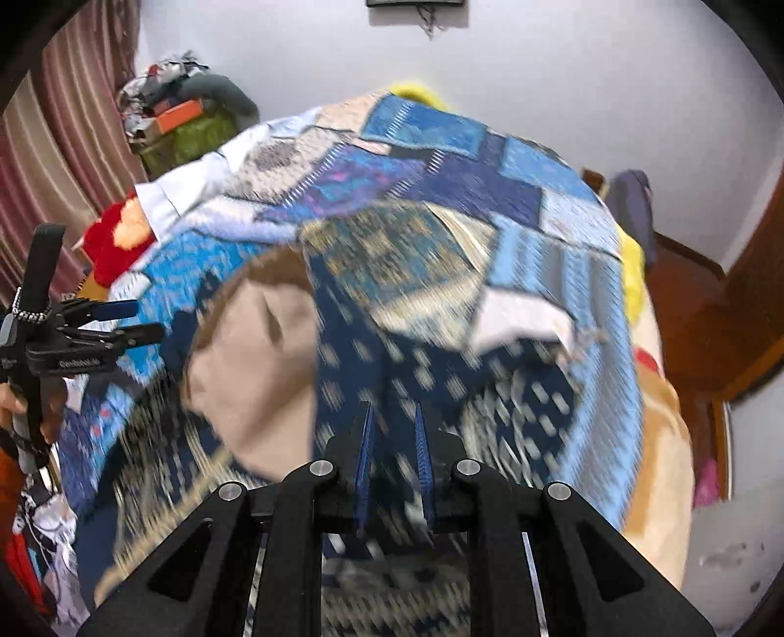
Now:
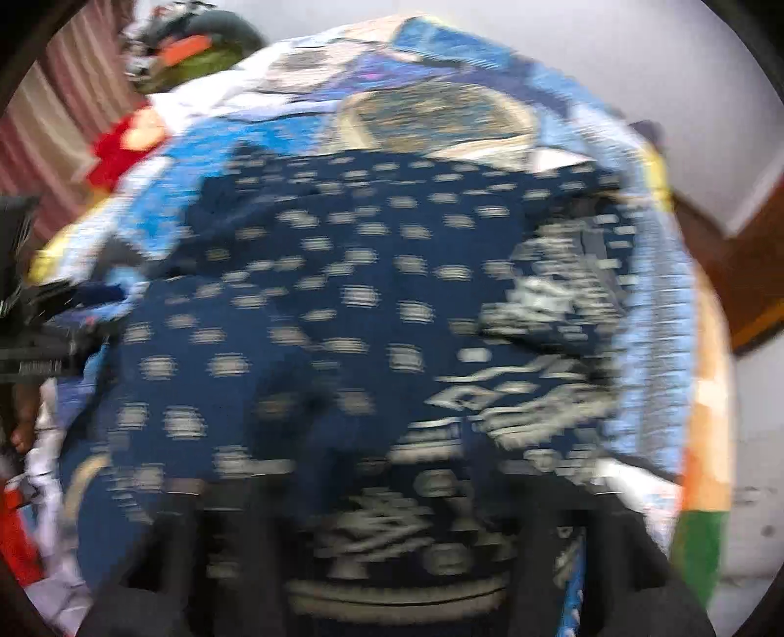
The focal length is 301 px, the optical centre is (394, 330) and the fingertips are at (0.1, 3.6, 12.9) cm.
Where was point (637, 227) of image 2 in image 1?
[576, 394]
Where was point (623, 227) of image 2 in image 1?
[562, 400]
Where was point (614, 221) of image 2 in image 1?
[553, 395]
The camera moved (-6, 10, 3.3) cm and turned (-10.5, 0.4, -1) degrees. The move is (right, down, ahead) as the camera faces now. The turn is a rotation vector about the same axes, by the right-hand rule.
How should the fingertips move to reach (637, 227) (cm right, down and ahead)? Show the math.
In image 1: (576, 394)
Lens distortion: too large to triangulate
Depth ≈ 18.6 cm
Right of the camera ≈ 21.1 cm
Down from the camera ≈ -8.9 cm
From the fingertips = (right, down, depth) - fingertips = (21.1, -8.9, 18.6) - (0.1, 3.6, 12.9) = (21.0, -12.5, 5.7) cm
Would closing now pinch that exact spot? no
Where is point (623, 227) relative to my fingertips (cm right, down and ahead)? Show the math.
In image 1: (562, 400)
Lens distortion: too large to triangulate
Depth ≈ 18.4 cm
Right of the camera ≈ 18.9 cm
Down from the camera ≈ -8.5 cm
From the fingertips = (right, down, depth) - fingertips = (18.9, -8.5, 18.4) - (0.1, 3.6, 12.9) = (18.8, -12.1, 5.5) cm
Would closing now pinch that exact spot? no
